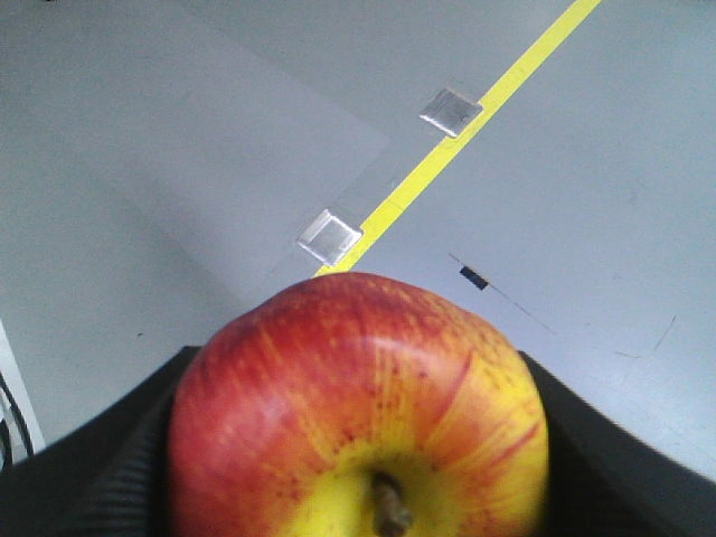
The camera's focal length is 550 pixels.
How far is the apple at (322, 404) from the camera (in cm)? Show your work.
Real span ~ 6.2 cm
Edges: (173, 404), (540, 404)
Span in pixels = 540 - 173 = 367 px
Distance from the camera = focal length * real span / span in pixels = 550 * 6.2 / 367 = 9.3 cm
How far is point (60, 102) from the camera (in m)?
1.631
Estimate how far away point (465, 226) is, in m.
1.267
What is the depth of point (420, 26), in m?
1.566
